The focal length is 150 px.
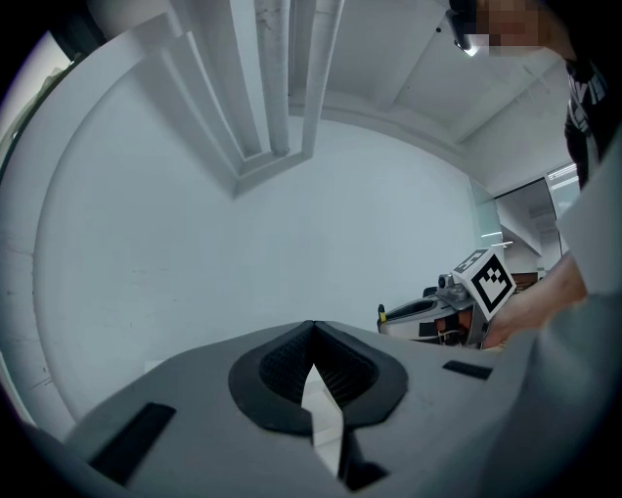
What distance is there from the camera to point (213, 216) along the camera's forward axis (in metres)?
0.758

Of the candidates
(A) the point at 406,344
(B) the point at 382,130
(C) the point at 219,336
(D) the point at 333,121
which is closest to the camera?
(A) the point at 406,344

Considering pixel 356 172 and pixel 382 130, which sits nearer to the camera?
pixel 356 172

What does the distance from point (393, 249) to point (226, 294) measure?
1206 mm

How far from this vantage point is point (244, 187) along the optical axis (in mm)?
981

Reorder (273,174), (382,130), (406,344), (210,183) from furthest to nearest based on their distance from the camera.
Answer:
(382,130)
(273,174)
(210,183)
(406,344)

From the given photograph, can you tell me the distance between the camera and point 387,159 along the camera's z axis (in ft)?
3.674

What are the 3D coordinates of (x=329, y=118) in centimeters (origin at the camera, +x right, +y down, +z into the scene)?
(18.0, -131.5, 119.5)

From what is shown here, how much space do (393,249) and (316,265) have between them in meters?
0.589

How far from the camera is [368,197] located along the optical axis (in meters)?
1.044

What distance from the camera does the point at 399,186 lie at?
1.088 metres

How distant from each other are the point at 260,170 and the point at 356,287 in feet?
3.591

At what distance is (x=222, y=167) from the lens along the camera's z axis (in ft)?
2.476

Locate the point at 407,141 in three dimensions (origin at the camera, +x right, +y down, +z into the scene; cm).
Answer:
(120.3, -135.1, 140.3)

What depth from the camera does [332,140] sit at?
1.097m

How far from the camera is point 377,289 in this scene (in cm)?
95.6

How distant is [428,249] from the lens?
40.77 inches

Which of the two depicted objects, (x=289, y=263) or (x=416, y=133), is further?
(x=416, y=133)

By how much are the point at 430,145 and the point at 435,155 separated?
0.333 meters

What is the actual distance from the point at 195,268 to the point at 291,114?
1532 millimetres

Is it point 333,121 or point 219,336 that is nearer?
point 219,336

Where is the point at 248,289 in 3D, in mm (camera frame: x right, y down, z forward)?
(-396, 256, 884)

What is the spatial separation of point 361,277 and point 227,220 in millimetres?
995
